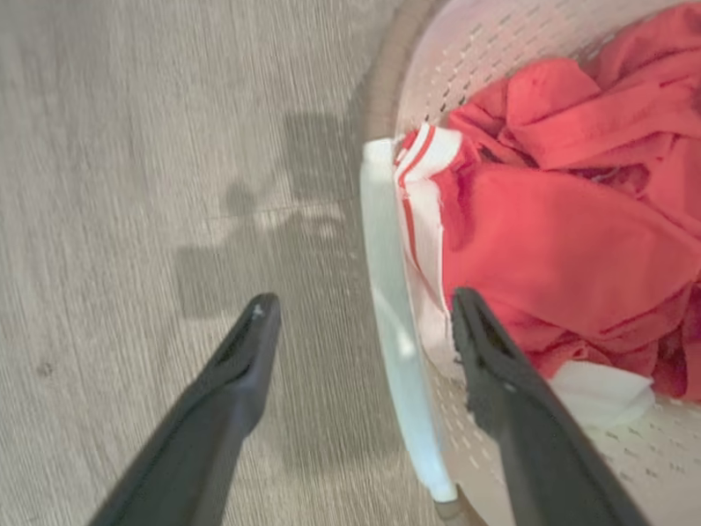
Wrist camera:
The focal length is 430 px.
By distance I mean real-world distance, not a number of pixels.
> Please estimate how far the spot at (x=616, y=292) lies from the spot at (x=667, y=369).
6.4 cm.
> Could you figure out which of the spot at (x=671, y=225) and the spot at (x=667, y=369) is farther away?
The spot at (x=667, y=369).
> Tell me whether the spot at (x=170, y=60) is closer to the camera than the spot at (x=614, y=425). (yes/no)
No.
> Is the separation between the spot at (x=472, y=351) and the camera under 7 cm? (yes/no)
No.
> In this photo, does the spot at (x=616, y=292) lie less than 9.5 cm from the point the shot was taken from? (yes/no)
No.
